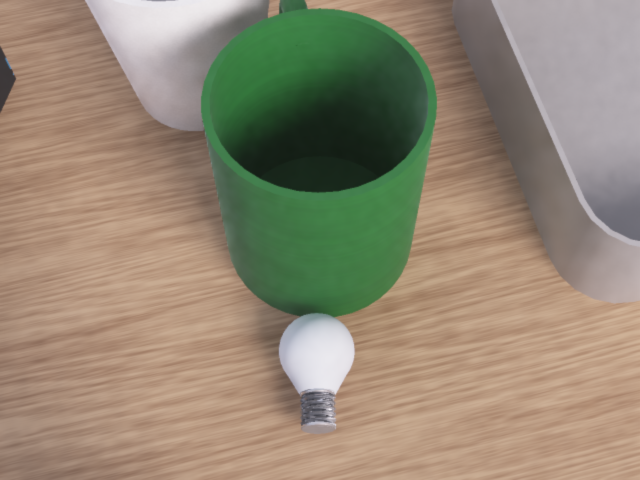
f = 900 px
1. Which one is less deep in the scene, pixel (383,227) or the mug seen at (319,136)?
Pixel (383,227)
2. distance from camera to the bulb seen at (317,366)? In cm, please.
34.2 centimetres
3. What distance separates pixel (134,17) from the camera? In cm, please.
33.9 centimetres
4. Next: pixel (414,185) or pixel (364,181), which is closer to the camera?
Pixel (414,185)
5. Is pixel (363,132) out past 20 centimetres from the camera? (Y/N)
Y
